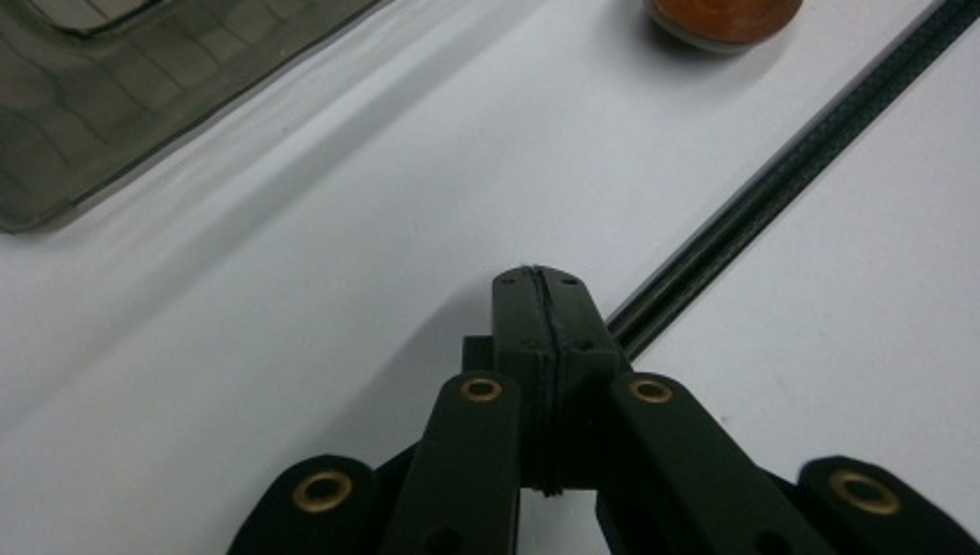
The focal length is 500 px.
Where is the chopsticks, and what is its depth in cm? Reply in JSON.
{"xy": [784, 174], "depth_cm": 13.5}
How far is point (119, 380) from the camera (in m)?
0.11
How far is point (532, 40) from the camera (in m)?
0.15
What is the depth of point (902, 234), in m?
0.13
